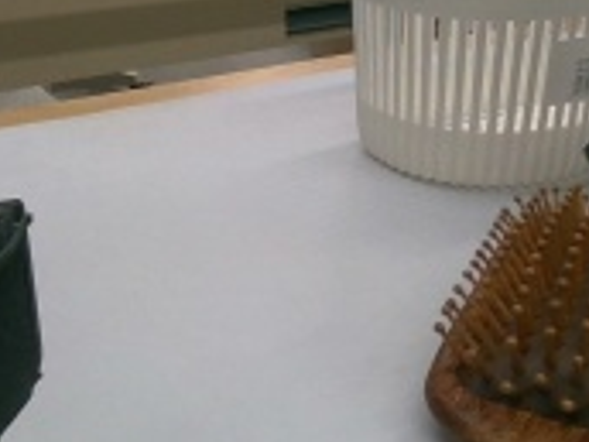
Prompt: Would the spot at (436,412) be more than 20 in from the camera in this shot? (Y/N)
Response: N

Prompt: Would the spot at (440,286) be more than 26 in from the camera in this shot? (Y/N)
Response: N

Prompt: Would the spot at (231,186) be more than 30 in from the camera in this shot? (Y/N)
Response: N

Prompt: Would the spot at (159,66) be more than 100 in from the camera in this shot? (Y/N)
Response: N

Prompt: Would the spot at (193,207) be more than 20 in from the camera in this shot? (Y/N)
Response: N

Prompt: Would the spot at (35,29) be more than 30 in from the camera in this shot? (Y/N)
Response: Y

